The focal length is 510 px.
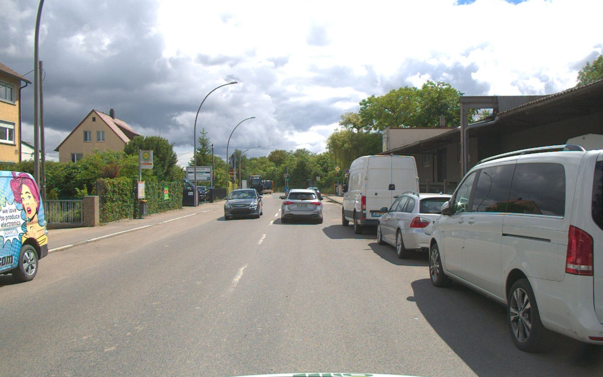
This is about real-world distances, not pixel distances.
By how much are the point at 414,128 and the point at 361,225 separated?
4775cm

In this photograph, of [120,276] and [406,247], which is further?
[406,247]

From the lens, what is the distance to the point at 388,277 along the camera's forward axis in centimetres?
886

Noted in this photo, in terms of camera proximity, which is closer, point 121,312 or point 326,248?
point 121,312

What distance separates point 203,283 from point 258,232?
884 centimetres

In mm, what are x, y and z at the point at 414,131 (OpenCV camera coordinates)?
(13347, -6313, 62697)

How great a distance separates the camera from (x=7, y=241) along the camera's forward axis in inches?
321

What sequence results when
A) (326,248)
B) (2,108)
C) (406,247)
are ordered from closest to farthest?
(406,247) < (326,248) < (2,108)

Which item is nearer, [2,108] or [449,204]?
[449,204]

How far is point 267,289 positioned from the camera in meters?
7.62

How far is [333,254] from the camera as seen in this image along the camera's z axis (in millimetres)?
11669

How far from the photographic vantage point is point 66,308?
21.7ft

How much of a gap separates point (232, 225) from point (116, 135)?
5206cm

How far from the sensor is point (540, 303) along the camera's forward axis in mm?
4671

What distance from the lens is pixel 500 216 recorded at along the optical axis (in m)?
5.66

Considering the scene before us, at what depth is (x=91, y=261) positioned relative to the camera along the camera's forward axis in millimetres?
10875

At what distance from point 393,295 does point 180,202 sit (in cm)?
3104

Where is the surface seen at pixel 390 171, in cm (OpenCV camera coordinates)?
(268, -43, 1627)

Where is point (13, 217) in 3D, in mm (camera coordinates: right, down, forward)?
(-4818, 502, 8356)

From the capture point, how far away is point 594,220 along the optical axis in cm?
407

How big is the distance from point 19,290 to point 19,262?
2.26 feet

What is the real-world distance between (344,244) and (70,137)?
2432 inches

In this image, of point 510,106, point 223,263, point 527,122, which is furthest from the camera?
point 527,122
